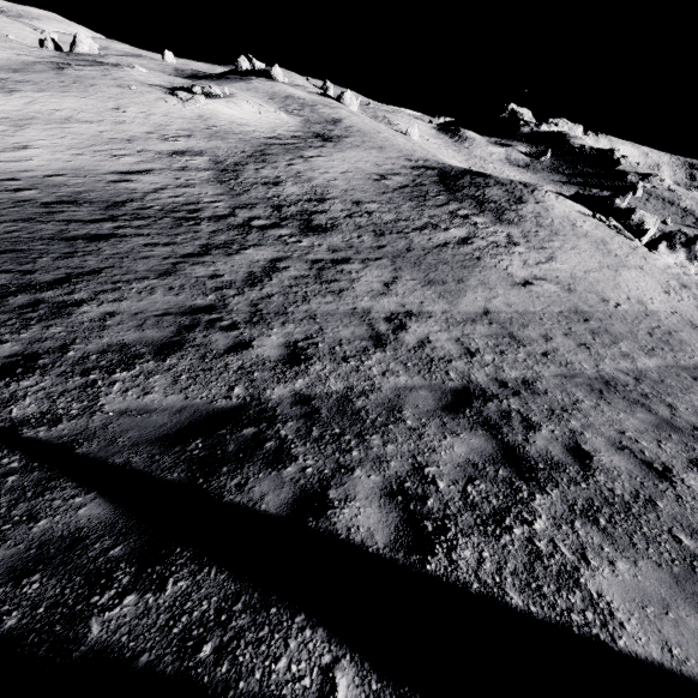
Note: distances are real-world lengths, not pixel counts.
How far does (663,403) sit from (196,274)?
11377 mm

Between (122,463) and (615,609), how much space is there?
478 cm

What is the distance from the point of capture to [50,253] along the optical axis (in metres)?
10.3

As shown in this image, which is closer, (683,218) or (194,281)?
(194,281)

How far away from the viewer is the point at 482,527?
3.75 metres

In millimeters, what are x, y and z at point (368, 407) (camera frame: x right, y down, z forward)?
(309, 900, 5877)

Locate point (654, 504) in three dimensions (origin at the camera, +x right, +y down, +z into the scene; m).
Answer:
(3.75, 1.91, 4.57)

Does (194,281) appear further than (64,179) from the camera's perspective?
No

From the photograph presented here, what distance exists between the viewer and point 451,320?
10449 millimetres

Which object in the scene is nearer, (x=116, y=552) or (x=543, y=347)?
(x=116, y=552)

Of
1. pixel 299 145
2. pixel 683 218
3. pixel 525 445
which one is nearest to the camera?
pixel 525 445

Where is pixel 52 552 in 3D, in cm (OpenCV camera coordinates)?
(-225, 154, 291)

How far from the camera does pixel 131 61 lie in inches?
2432

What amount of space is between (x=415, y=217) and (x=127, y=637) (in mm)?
21834

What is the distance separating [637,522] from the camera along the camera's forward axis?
13.8ft

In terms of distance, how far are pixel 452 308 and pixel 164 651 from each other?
1049cm

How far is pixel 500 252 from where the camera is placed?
1833 cm

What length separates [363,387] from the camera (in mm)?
6543

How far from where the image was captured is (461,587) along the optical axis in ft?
9.98

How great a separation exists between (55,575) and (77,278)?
26.6 ft

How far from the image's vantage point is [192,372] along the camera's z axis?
20.0ft

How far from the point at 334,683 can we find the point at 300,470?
209 centimetres

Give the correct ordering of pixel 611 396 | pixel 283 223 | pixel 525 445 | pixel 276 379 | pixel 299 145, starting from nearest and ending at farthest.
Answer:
pixel 525 445 < pixel 276 379 < pixel 611 396 < pixel 283 223 < pixel 299 145
